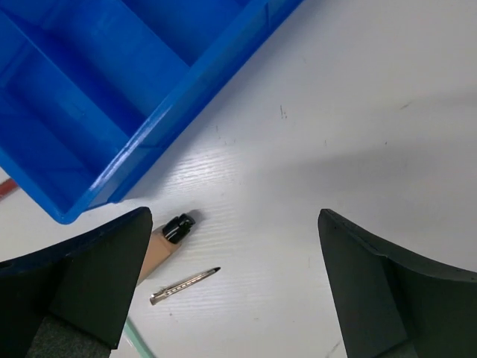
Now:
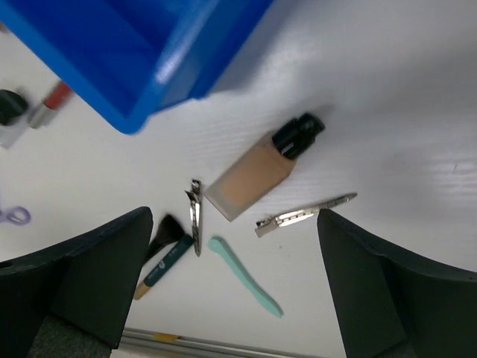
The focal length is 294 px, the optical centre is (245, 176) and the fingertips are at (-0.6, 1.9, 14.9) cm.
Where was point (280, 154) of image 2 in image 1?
[167, 240]
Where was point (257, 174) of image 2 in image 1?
[151, 253]
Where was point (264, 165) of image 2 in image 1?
[155, 247]
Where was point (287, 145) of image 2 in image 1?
[171, 233]
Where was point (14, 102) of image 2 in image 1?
out of view
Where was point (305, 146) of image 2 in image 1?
[183, 234]
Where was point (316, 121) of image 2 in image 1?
[189, 219]
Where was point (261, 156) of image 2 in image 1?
[154, 241]
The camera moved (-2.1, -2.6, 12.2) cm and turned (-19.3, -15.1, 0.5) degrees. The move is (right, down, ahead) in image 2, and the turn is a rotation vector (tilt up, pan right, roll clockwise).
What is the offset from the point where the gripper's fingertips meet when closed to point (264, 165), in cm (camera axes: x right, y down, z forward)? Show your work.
In image 1: (155, 247)
Lens distortion: small
Without the rotation = (155, 247) rotated by (19.3, 15.1, -0.5) degrees = (237, 146)
Parallax in x = 237 − 264 = -27 px
Pixels from centre = 237 − 245 = -8 px
Depth = (focal length × move right − pixels from centre × move ahead) ÷ parallax = (294 × (-2.1) − (-8) × 12.2) ÷ (-27) = (-617.4 − (-97.6)) ÷ (-27) = -519.8 ÷ (-27) = 19.3 cm
Right of the camera = (x − centre x) × depth ÷ focal length = (264 − 245) × 19.3 ÷ 294 = 1.2 cm
Down from the camera = (y − centre y) × depth ÷ focal length = (165 − 176) × 19.3 ÷ 294 = -0.7 cm
Offset = (right, down, depth) − fingertips = (1.2, -0.7, 19.3) − (-0.6, 1.9, 14.9) = (1.8, -2.6, 4.4) cm
Would closing now pinch that exact spot? no
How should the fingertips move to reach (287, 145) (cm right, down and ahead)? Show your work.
In image 1: (171, 233)
Lens distortion: small
Without the rotation = (171, 233) rotated by (19.3, 15.1, -0.5) degrees = (251, 132)
Parallax in x = 251 − 287 = -36 px
Pixels from centre = 251 − 245 = 6 px
Depth = (focal length × move right − pixels from centre × move ahead) ÷ parallax = (294 × (-2.1) − 6 × 12.2) ÷ (-36) = (-617.4 − 73.2) ÷ (-36) = -690.6 ÷ (-36) = 19.2 cm
Right of the camera = (x − centre x) × depth ÷ focal length = (287 − 245) × 19.2 ÷ 294 = 2.7 cm
Down from the camera = (y − centre y) × depth ÷ focal length = (145 − 176) × 19.2 ÷ 294 = -2.0 cm
Offset = (right, down, depth) − fingertips = (2.7, -2.0, 19.2) − (-0.6, 1.9, 14.9) = (3.3, -3.9, 4.3) cm
Would closing now pinch that exact spot? no
